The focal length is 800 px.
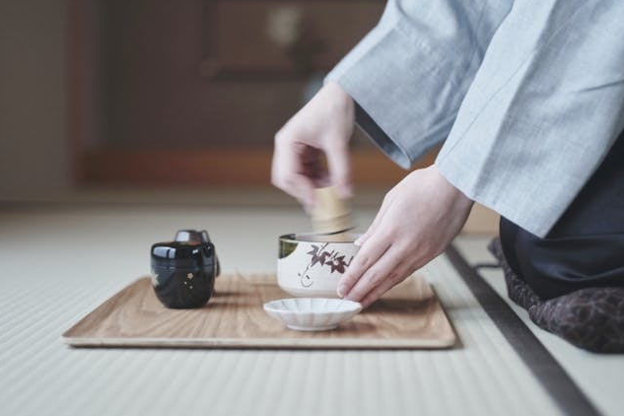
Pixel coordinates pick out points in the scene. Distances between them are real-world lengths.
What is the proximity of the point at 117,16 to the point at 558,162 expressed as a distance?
5.70 m

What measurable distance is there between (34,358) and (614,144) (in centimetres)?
86

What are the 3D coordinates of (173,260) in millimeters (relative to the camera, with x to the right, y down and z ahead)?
(-210, 80, 1221)

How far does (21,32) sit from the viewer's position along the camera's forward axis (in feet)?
15.5

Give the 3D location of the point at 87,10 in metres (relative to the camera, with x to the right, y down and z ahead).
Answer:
(-1.62, -1.42, 5.79)

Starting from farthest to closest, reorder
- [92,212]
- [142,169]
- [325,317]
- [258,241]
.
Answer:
[142,169] → [92,212] → [258,241] → [325,317]

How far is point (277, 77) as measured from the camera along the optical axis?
6480mm

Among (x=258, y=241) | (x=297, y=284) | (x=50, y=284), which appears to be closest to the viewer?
(x=297, y=284)

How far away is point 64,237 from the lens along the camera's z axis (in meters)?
2.56

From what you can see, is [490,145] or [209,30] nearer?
[490,145]

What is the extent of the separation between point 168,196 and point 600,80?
11.2 ft

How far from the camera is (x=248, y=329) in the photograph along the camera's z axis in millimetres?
1099

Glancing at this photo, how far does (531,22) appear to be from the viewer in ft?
3.70

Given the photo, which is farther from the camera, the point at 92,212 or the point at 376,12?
the point at 376,12

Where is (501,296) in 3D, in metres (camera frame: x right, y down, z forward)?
(0.35, 0.16, 1.48)

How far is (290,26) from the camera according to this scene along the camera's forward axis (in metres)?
6.43

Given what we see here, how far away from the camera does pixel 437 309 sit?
124 cm

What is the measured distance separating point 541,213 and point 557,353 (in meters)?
0.19

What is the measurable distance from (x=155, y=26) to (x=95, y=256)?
4.58 meters

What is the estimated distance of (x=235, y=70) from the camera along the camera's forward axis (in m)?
6.43

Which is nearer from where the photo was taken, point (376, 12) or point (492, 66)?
point (492, 66)

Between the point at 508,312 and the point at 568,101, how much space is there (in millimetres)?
389

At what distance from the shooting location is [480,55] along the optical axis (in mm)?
1435
